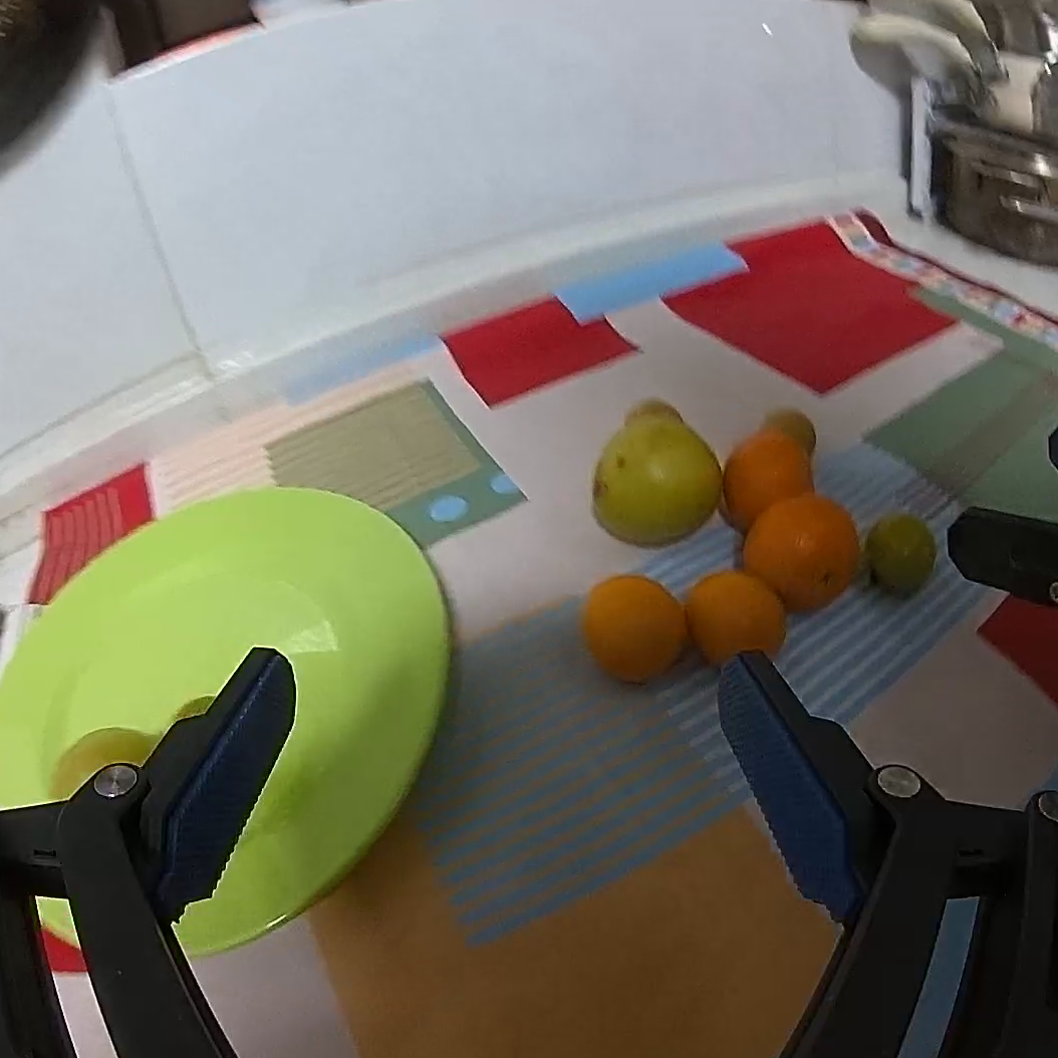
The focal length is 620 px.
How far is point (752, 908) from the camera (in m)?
0.13
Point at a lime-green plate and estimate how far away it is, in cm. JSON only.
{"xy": [314, 576], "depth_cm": 24.7}
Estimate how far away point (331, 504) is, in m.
0.27
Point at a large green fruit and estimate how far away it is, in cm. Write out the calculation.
Pixel: (654, 485)
Edges: (610, 533), (697, 435)
Apparent size = √((697 - 610)² + (533 - 435)²) = 131 px
True size ≈ 5.0 cm
Depth = focal length · true size / apparent size = 620 · 5.0 / 131 = 23.7 cm
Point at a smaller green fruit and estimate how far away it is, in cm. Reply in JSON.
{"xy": [900, 549], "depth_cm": 18.9}
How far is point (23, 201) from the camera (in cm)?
25.0
